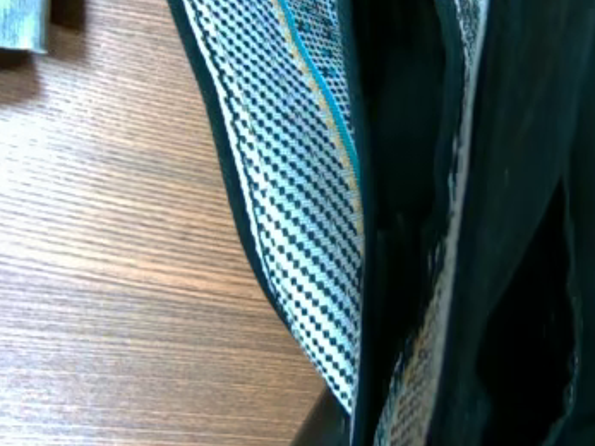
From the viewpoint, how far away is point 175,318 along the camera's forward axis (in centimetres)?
24.6

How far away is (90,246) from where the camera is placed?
239 mm

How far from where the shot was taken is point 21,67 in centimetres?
22.7

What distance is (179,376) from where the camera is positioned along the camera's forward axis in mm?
250

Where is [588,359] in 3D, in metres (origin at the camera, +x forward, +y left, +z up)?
(0.262, -0.146, -0.069)

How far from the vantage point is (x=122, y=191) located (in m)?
0.236

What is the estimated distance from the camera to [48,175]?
234mm

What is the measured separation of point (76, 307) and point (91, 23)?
0.114 m

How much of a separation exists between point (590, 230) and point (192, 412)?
0.204m

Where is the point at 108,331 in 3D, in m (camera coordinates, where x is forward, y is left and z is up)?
(0.245, 0.077, -0.045)

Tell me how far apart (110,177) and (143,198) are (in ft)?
0.048

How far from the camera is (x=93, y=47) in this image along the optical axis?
8.95 inches

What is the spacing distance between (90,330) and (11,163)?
7.3 centimetres

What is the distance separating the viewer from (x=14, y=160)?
0.761ft

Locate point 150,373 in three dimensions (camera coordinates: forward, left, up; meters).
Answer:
(0.249, 0.061, -0.064)

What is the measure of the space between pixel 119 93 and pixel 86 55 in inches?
0.72

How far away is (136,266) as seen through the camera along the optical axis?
0.241m

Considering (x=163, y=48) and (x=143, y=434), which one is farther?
(x=143, y=434)

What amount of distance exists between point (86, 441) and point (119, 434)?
13 millimetres
